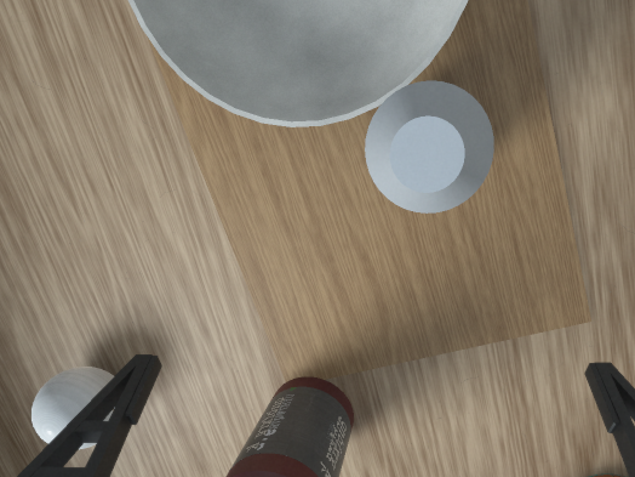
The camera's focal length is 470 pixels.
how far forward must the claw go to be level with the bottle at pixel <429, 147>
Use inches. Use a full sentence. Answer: Moving straight along its axis, the tool tip reaches the level of the bottle at pixel <429, 147> after 4.1 in.
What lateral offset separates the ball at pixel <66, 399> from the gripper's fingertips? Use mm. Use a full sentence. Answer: Centering the tool tip on the ball at pixel <66, 399> calls for a sideways translation of 229 mm left.
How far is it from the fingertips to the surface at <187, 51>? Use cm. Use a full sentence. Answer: The gap from the gripper tips to the surface at <187, 51> is around 24.6 cm.
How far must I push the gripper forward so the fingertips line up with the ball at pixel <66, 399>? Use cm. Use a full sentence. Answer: The gripper's remaining advance to be level with the ball at pixel <66, 399> is 12.6 cm.
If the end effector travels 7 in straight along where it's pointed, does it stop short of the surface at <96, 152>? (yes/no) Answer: yes
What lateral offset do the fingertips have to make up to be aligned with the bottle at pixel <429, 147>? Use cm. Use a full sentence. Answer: Lining my fingers up with the bottle at pixel <429, 147> takes a sideways move of 2.1 cm right.
